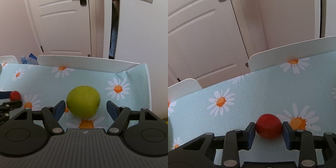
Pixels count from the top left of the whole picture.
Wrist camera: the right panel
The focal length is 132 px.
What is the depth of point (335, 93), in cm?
19.5
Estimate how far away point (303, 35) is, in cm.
37.4
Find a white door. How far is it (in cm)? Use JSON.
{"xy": [188, 26], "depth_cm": 80.9}
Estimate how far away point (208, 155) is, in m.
0.074
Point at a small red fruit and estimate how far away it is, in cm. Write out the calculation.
Position in the image: (269, 126)
Endpoints: (269, 113), (269, 139)
Apparent size = 139 − 113 = 26 px
Physical size ≈ 3.0 cm
Depth = focal length × physical size ÷ apparent size = 132 × 3.0 ÷ 26 = 15.2 cm
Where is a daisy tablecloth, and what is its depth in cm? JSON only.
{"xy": [264, 90], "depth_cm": 22.0}
